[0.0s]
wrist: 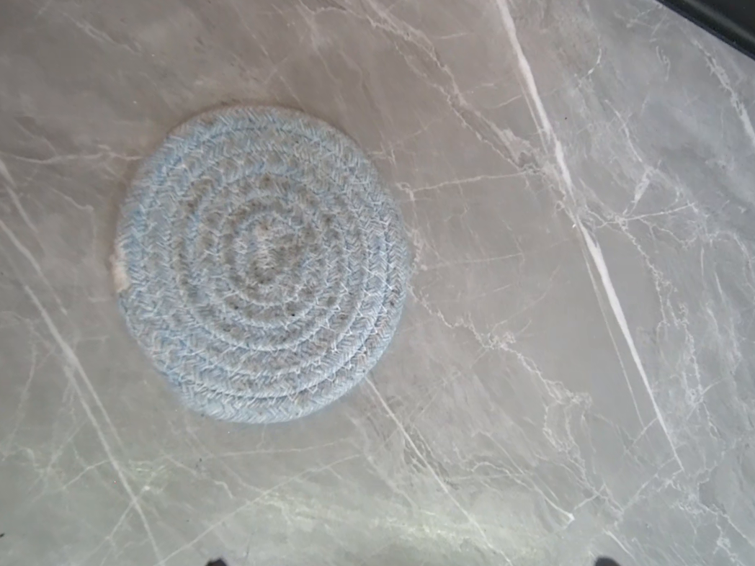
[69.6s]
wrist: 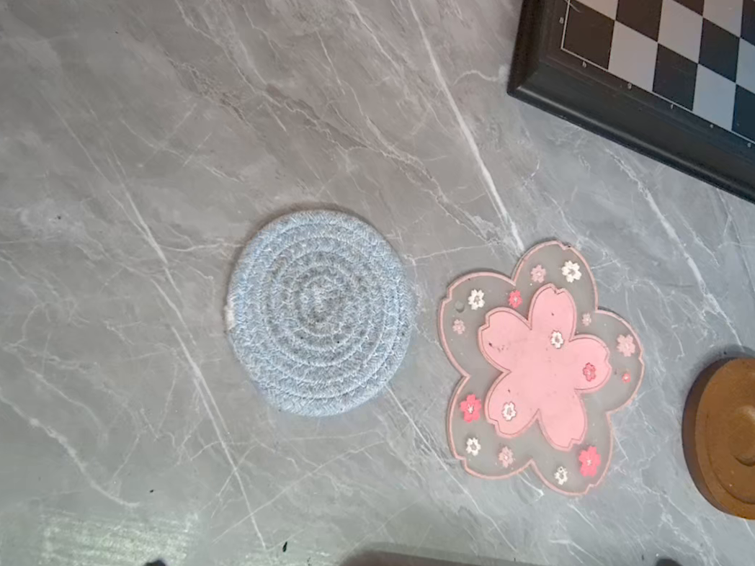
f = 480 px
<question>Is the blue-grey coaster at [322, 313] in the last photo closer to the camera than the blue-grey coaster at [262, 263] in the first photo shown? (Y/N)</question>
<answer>N</answer>
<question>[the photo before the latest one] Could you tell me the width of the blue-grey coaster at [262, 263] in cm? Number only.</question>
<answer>10.5</answer>
